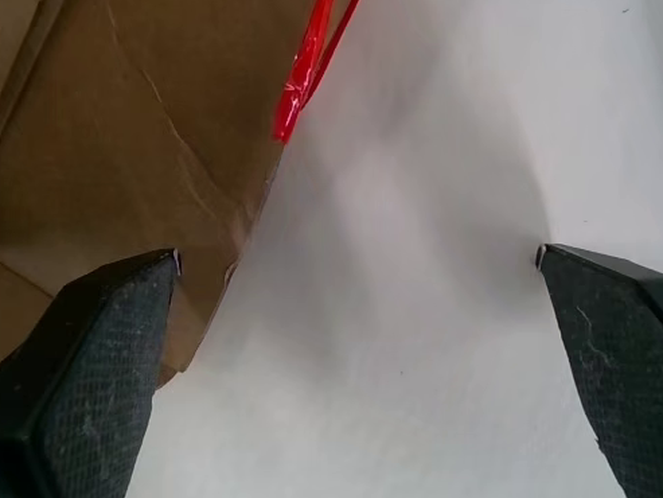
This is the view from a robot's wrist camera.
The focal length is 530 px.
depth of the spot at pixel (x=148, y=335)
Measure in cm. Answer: 8.8 centimeters.
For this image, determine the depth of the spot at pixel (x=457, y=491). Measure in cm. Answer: 12.1 centimeters.
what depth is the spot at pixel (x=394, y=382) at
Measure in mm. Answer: 119 millimeters.
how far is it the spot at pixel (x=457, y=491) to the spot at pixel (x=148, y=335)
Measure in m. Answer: 0.078 meters.
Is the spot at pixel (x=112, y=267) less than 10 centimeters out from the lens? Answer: Yes.
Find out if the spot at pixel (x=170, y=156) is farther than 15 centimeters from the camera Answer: No.
